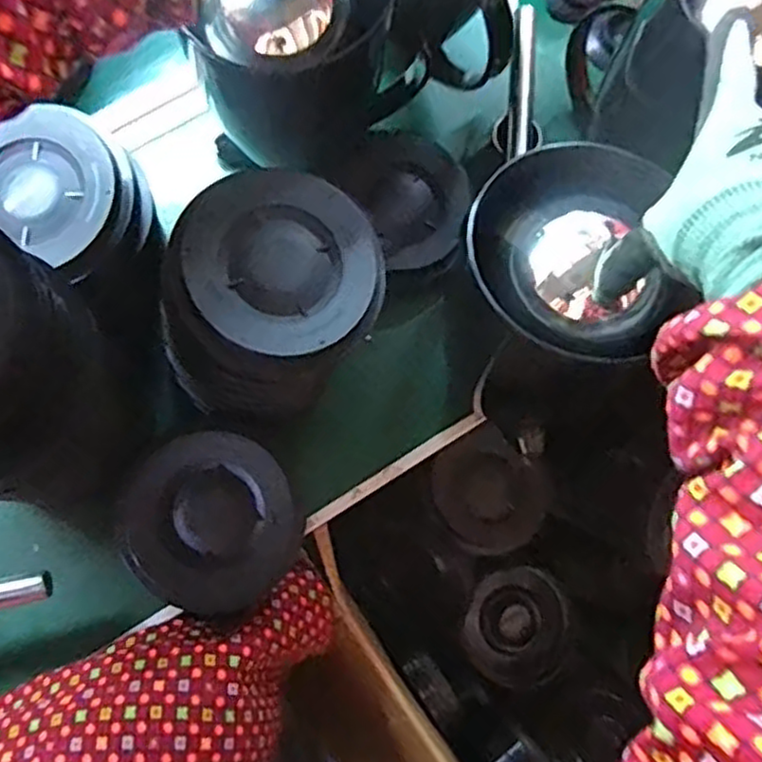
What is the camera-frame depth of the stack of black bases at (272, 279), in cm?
46.2
